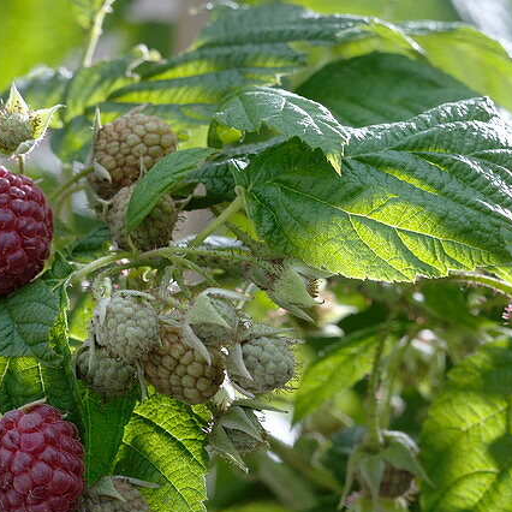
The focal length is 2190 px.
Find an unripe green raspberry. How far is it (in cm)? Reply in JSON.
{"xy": [129, 149], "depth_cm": 34.5}
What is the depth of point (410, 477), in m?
0.384
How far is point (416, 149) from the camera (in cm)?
33.6
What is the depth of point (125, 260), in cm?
33.5
